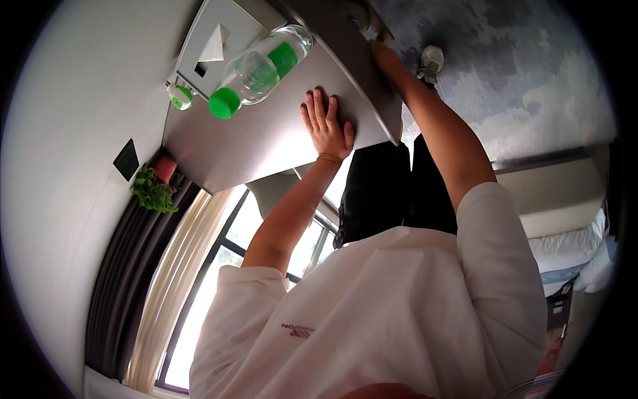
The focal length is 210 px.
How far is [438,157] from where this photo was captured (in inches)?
11.31

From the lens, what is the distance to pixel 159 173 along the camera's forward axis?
0.871 metres

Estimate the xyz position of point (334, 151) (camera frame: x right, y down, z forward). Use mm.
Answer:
(52, -83, 427)

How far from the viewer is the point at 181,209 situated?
1193mm

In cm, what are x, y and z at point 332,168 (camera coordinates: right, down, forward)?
(5.1, -4.9, 45.3)

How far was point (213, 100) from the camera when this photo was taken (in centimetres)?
17.9

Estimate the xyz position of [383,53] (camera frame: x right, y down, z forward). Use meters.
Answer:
(0.160, -0.299, 0.351)

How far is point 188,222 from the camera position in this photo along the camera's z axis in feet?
4.123

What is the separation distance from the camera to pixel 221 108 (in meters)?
0.185

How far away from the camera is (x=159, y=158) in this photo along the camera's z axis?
36.33 inches

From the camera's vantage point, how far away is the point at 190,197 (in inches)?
49.41

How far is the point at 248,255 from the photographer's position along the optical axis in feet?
1.121
